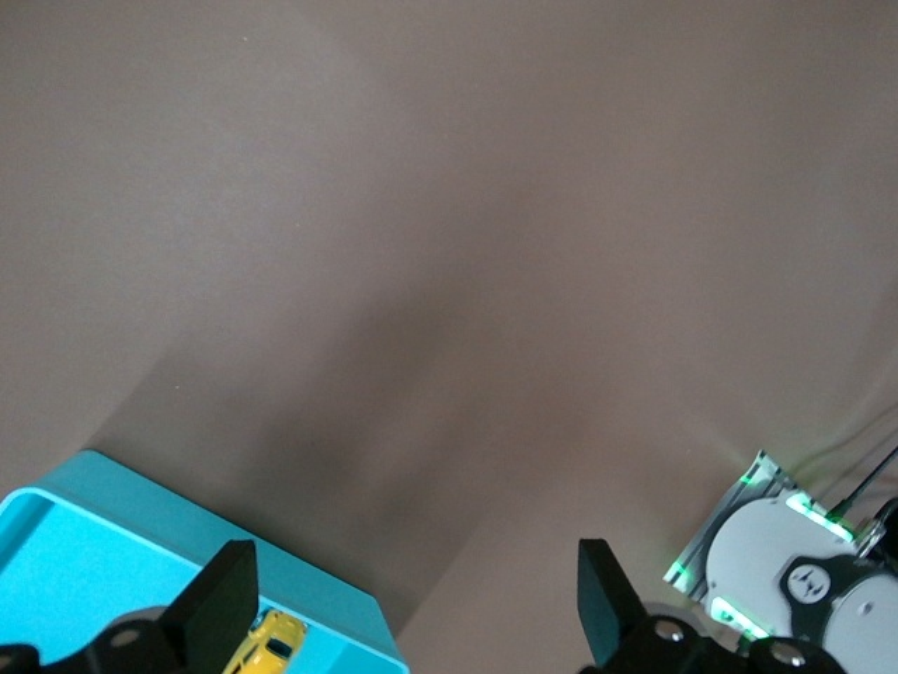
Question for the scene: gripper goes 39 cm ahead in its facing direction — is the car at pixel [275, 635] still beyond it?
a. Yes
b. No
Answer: b.
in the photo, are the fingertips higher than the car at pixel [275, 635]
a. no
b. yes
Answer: b.
